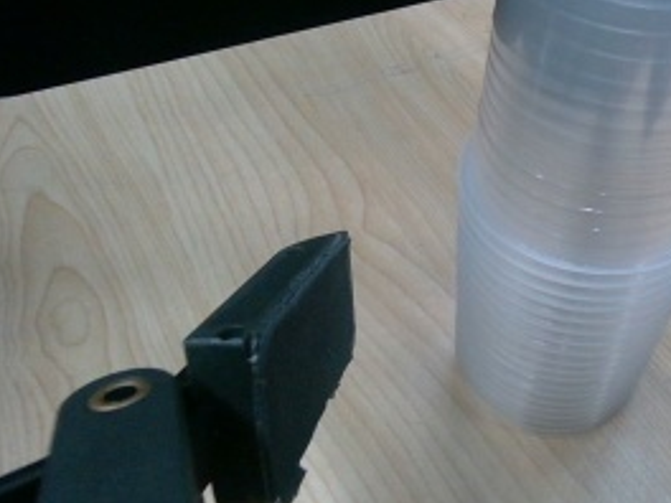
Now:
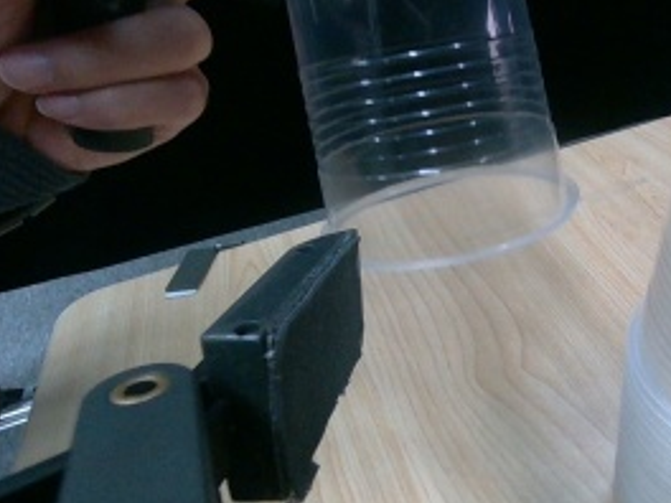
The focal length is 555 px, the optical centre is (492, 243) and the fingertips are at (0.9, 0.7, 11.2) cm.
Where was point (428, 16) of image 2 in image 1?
out of view
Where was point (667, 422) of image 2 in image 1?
[505, 257]
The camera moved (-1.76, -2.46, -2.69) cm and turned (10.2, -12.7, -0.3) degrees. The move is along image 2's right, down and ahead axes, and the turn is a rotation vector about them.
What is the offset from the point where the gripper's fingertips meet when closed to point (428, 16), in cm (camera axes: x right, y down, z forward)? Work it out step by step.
Match in image 1: out of view, so can't triangulate
Estimated depth ≈ 12.3 cm
Right of the camera = (x - centre x) · depth / focal length = (428 - 492) · 12.3 / 555 = -1.4 cm
Down from the camera = (y - centre y) · depth / focal length = (16 - 243) · 12.3 / 555 = -5.0 cm
From the fingertips = (right, down, depth) - fingertips = (-1.4, -5.0, 12.3) - (0.9, 0.7, 11.2) = (-2.3, -5.7, 1.1) cm
Would the fingertips close on that exact spot? no
